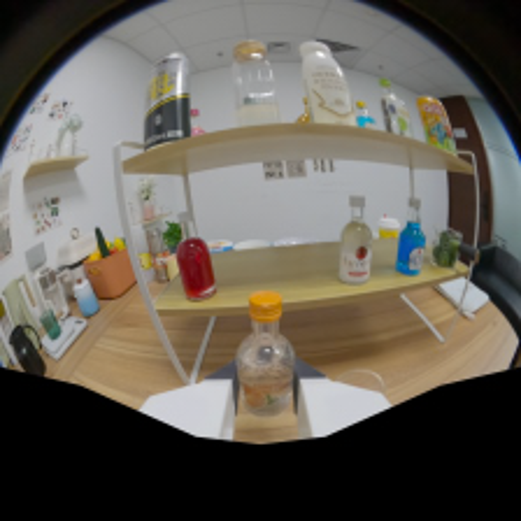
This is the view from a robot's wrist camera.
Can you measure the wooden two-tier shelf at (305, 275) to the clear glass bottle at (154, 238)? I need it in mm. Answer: approximately 559 mm
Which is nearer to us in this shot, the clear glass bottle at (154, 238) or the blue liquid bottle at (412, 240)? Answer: the blue liquid bottle
